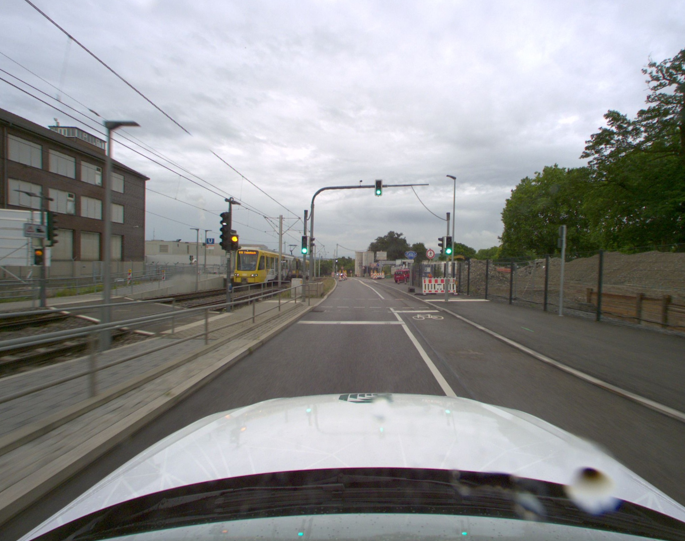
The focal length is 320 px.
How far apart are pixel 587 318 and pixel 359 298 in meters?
10.6

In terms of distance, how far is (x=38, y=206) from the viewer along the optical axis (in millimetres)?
37445

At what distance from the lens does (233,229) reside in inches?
498

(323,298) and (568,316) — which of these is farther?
(323,298)

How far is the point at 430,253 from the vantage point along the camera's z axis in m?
21.1

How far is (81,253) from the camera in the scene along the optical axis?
43.3 meters

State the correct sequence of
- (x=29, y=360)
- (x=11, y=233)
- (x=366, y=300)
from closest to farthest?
(x=29, y=360) → (x=366, y=300) → (x=11, y=233)

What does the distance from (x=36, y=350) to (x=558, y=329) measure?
11956mm

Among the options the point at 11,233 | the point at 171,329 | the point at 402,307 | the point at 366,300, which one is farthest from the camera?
the point at 11,233

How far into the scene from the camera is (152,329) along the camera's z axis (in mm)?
8839

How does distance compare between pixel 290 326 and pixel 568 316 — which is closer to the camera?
pixel 290 326

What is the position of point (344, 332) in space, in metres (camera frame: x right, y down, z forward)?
(0.07, 1.52, 8.09)

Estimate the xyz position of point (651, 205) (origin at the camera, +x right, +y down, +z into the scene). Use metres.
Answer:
(29.54, -6.08, 29.26)

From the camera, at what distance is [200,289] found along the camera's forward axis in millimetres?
26046

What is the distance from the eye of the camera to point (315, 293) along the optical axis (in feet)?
62.6

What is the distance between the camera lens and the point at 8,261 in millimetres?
18605

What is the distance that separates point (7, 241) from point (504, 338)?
80.7ft

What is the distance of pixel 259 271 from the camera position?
29867 millimetres

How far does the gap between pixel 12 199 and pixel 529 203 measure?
82506 mm

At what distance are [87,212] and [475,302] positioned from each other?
49384 millimetres

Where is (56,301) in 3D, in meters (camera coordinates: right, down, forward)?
(-12.68, 1.37, 15.26)

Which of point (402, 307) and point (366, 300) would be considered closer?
point (402, 307)

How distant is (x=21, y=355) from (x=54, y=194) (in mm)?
42498
